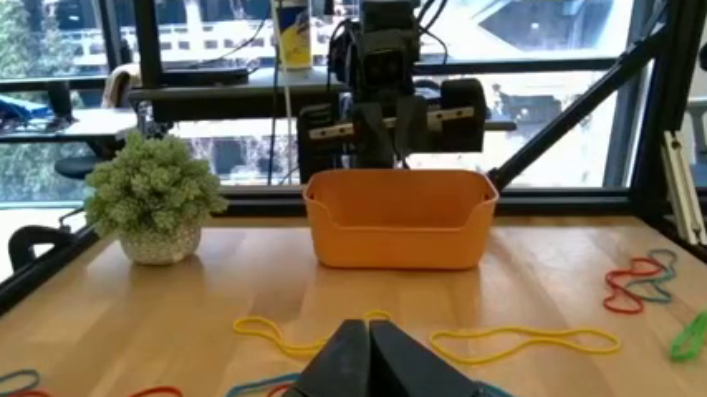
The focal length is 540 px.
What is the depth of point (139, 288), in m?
0.556
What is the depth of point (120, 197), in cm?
54.1
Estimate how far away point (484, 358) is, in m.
0.415
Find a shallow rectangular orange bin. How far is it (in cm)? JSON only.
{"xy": [429, 215], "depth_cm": 66.9}
